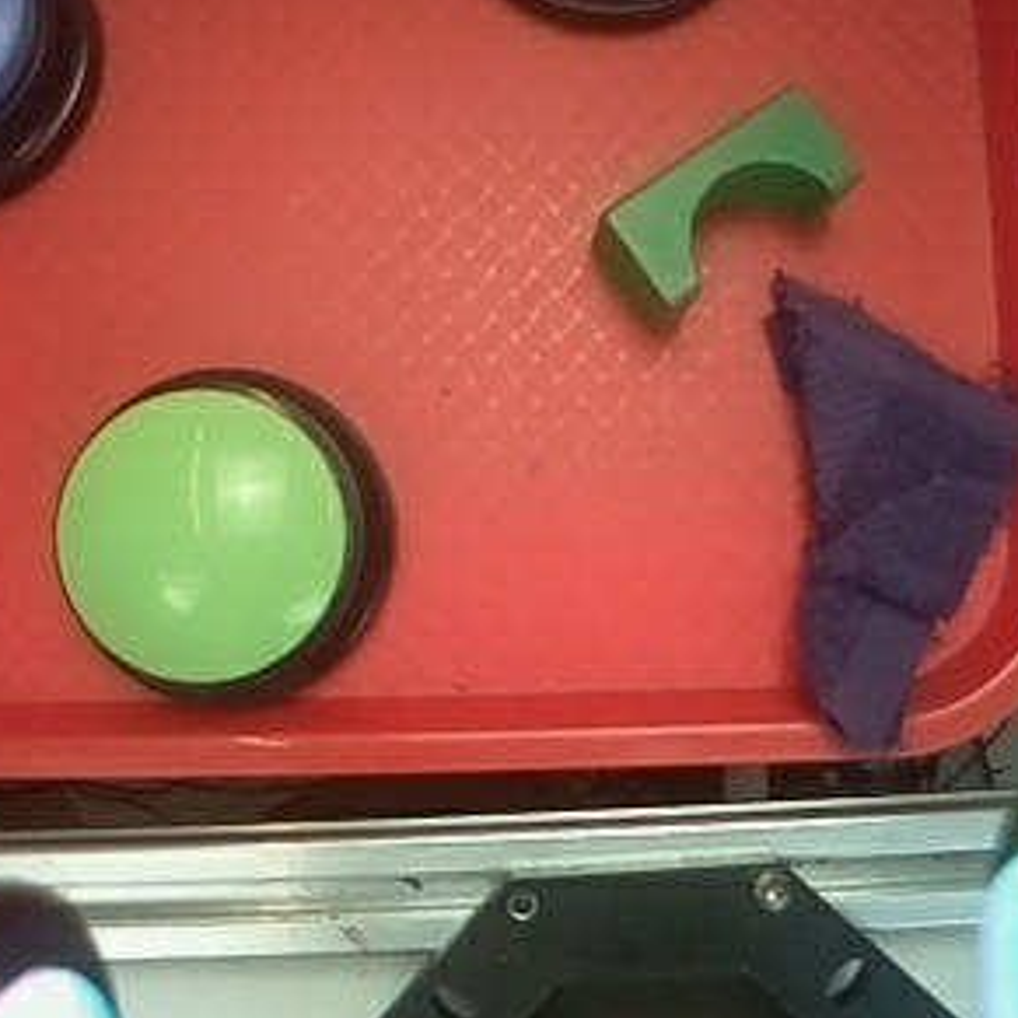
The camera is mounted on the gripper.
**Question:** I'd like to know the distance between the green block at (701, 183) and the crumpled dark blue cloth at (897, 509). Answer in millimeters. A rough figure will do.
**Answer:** Approx. 94mm.

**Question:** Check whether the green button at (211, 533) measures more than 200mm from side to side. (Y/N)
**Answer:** N.

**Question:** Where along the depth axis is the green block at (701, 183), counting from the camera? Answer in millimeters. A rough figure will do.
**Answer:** Approx. 282mm.

